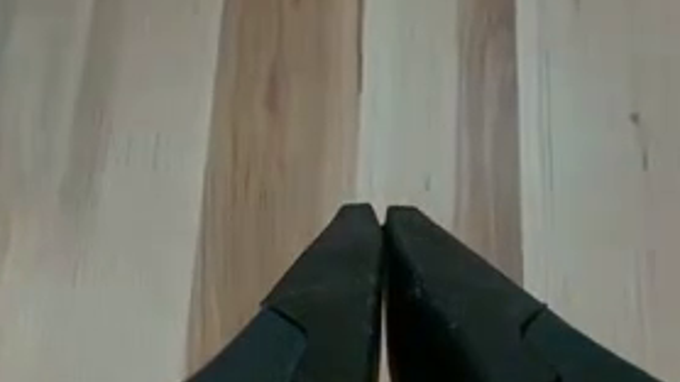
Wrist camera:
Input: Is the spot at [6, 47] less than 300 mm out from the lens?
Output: yes
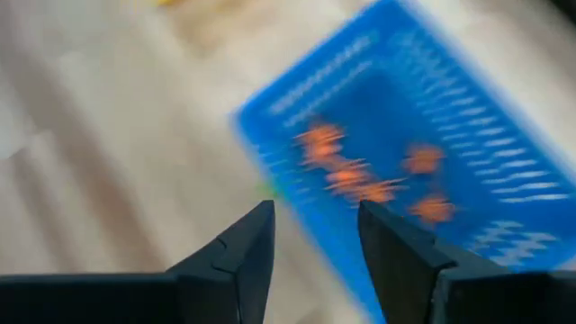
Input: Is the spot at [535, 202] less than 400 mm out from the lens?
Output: yes
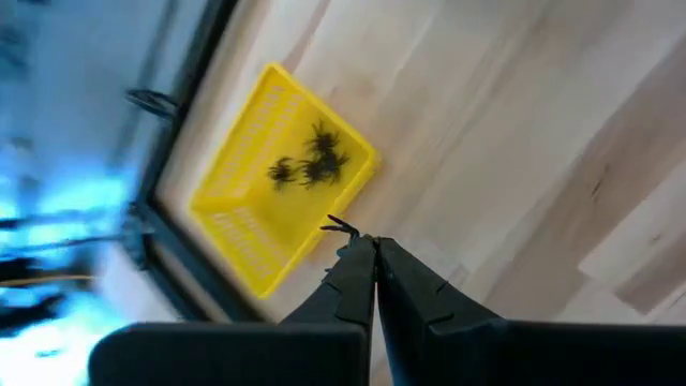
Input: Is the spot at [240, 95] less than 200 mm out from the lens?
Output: no
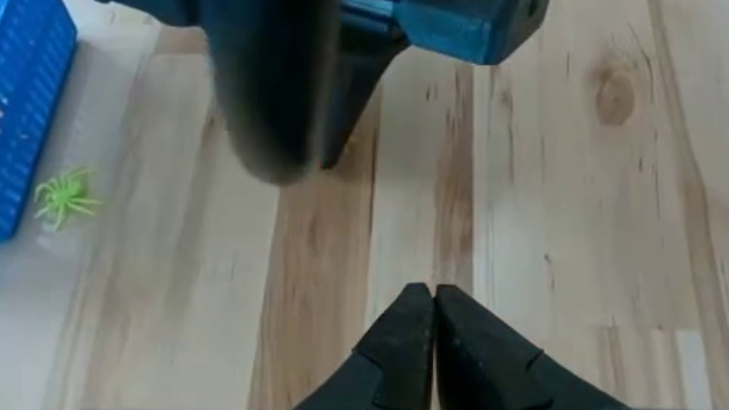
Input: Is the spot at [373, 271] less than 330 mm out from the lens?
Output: yes
